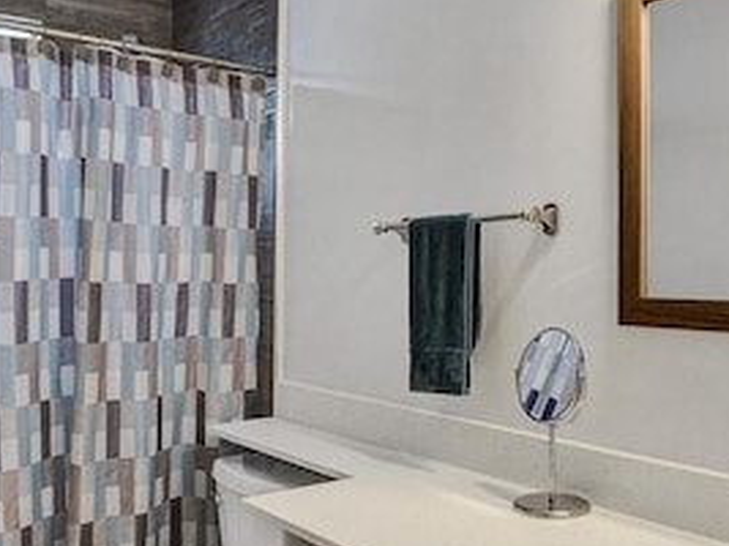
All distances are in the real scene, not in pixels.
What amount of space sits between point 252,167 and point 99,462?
3.20 feet

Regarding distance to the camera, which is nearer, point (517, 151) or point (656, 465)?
point (656, 465)

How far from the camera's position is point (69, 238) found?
247cm

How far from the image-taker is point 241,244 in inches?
107

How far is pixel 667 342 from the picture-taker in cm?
148

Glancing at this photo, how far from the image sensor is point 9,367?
2370mm

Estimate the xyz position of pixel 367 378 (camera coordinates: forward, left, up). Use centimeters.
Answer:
(226, -1, -28)

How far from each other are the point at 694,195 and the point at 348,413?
1.17 meters

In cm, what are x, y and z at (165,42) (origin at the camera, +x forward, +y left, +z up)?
(339, 74, 87)

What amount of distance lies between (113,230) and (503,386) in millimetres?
1265

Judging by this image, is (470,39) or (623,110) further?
(470,39)

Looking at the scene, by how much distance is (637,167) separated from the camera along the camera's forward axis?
4.98ft

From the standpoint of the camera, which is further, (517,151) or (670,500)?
(517,151)

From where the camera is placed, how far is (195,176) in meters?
2.63

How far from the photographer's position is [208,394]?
264 centimetres

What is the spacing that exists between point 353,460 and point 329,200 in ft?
2.51

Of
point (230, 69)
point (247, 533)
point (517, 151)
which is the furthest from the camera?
point (230, 69)

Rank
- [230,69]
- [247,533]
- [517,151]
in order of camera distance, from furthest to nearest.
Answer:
[230,69] → [247,533] → [517,151]

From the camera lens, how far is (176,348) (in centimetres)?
260

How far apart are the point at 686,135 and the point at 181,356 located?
166 centimetres

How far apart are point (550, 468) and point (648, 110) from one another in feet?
2.27

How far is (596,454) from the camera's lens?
5.20 ft

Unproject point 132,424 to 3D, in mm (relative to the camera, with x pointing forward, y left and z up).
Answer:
(2531, 652, -435)
